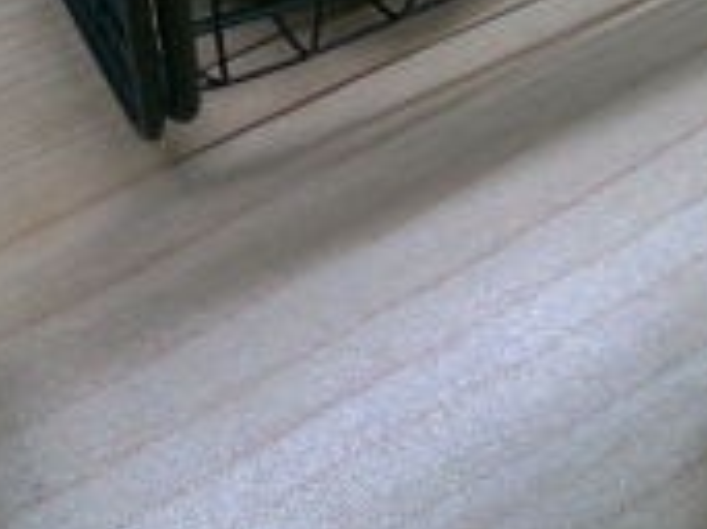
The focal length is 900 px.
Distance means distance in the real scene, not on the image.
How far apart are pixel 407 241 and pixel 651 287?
0.029 meters

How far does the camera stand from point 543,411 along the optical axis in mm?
103

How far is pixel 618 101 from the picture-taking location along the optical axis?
4.90 inches

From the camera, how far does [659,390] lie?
0.106 m

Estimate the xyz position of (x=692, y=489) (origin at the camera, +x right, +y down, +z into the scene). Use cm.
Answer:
(3.6, 2.4, 10.0)

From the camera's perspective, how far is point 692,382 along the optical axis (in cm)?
10.6

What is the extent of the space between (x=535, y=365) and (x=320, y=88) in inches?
1.82

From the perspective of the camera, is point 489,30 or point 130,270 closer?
point 130,270

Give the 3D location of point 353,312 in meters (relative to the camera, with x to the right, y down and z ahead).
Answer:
(0.000, 0.006, 0.107)

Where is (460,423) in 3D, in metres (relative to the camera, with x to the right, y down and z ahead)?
(0.012, 0.018, 0.101)

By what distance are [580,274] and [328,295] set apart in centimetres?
3.1

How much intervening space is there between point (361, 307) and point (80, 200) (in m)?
0.038

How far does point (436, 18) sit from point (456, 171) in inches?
1.01

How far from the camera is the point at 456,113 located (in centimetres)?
12.1

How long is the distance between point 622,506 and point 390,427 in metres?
0.026

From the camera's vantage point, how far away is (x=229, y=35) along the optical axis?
0.124 m

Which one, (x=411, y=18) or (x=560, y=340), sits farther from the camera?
(x=411, y=18)

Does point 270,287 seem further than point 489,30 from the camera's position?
No

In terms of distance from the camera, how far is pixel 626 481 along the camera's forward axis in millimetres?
100

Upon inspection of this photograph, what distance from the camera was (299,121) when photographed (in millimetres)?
119

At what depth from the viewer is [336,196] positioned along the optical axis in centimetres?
11.4
